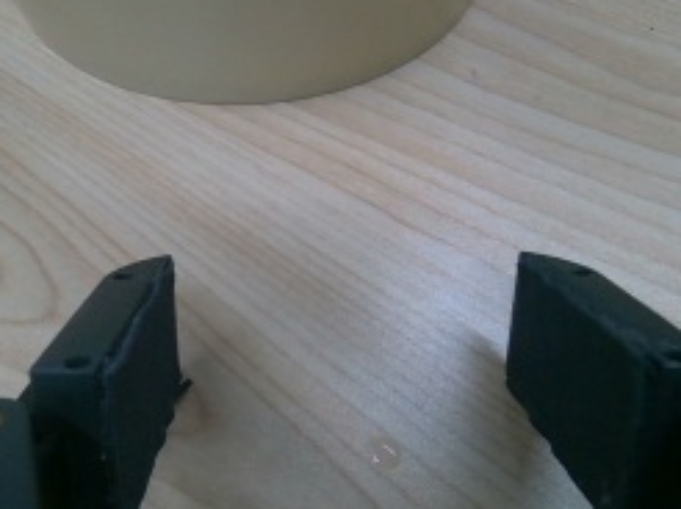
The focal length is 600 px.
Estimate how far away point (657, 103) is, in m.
0.142
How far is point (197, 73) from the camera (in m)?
0.134
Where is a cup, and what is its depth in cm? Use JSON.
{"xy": [200, 12], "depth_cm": 11.9}
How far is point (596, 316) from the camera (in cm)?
7.2
